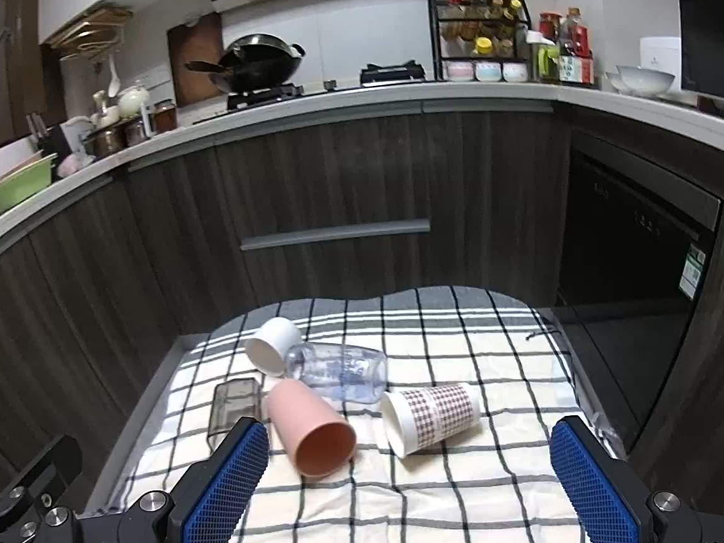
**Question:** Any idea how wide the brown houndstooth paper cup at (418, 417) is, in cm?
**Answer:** 5.8 centimetres

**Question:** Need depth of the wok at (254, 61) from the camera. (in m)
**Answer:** 0.941 metres

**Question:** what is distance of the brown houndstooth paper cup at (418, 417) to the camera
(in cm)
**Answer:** 38.0 centimetres

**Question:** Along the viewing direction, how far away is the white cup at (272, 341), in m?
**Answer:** 0.500 metres

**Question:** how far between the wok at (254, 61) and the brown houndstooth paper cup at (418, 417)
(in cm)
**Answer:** 115.8 centimetres

